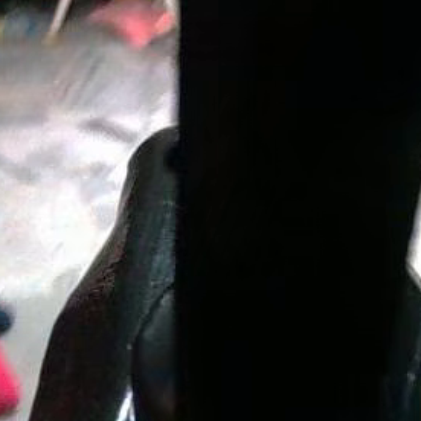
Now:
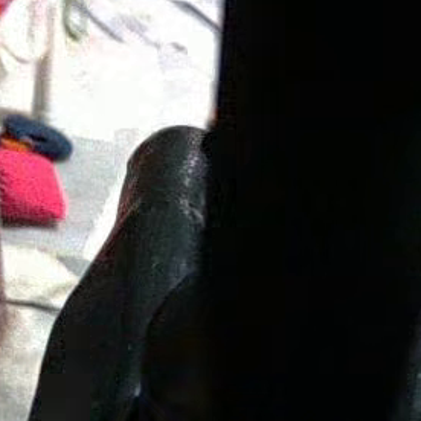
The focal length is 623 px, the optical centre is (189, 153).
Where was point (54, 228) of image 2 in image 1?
[13, 415]
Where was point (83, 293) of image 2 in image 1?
on the gripper
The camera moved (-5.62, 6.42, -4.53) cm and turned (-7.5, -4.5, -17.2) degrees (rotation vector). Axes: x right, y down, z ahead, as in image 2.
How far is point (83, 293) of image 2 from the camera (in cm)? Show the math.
Same point in image 1: it moves with the camera, so can't triangulate
Estimated depth ≈ 7.5 cm
